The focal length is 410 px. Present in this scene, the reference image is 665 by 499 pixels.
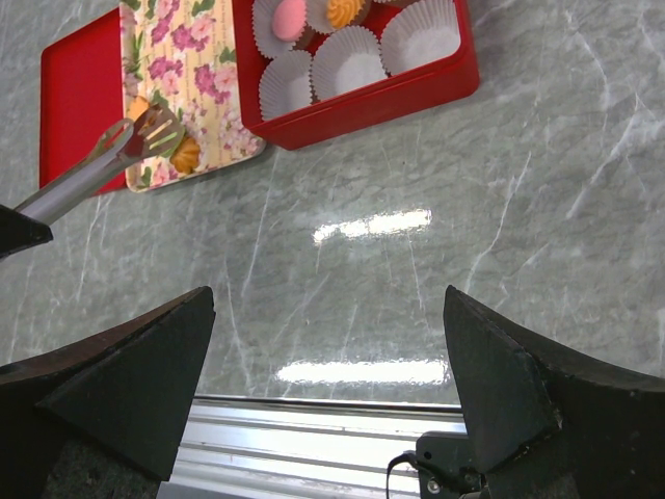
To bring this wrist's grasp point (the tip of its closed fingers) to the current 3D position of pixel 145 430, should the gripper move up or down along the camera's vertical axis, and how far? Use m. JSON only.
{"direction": "down", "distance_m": 0.027}

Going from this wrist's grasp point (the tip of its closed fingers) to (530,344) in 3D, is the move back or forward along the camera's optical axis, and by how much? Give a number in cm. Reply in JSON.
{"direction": "back", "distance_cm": 5.9}

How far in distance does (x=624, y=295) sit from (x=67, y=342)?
659mm

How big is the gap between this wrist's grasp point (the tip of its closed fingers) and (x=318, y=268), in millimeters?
244

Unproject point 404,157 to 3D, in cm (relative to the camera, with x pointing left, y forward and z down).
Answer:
(-5.6, 36.0, -7.9)

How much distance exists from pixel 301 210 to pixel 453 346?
0.29 m

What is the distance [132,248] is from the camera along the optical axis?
51.7 cm

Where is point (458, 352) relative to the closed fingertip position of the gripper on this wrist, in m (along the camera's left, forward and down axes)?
(-0.042, -0.021, 0.015)

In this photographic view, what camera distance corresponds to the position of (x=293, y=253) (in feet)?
1.33

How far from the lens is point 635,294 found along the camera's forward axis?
27.9 centimetres

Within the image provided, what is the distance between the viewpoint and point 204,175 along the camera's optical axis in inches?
18.43

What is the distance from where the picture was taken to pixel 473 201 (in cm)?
33.2

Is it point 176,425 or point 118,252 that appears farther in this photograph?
point 118,252

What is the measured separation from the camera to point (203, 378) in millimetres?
450

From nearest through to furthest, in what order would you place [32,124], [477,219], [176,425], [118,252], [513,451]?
[513,451], [176,425], [477,219], [118,252], [32,124]

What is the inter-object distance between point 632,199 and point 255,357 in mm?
355

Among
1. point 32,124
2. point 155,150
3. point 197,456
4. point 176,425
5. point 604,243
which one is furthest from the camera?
point 32,124

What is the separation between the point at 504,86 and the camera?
326 millimetres

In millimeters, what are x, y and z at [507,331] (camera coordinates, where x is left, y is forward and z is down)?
(-41, 99, 20)

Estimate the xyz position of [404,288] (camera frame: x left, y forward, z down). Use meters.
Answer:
(-0.055, 0.353, 0.036)

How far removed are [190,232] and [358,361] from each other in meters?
0.25

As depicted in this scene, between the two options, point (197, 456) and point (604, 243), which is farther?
point (197, 456)

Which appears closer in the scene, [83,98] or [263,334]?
[263,334]

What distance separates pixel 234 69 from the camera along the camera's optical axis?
0.45 m

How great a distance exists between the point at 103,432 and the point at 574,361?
0.315 ft

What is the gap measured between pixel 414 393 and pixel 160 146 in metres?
0.34

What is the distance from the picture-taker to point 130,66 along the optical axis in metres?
0.53
